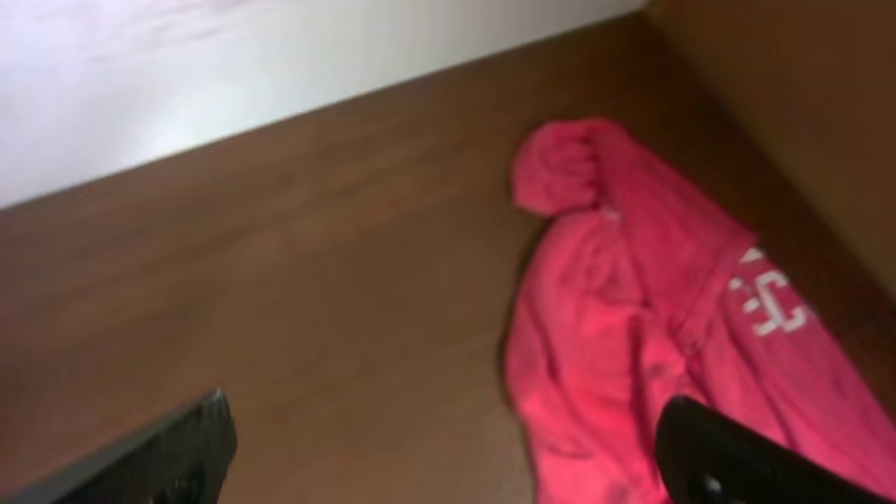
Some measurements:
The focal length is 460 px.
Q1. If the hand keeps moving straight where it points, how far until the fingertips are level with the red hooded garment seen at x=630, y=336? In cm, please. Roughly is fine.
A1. 26 centimeters

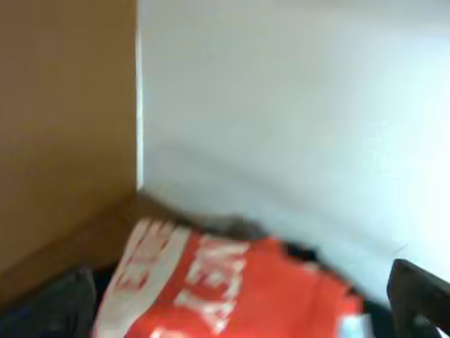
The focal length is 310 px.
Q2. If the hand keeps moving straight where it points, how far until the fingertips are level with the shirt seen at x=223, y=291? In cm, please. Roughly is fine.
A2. 13 centimeters

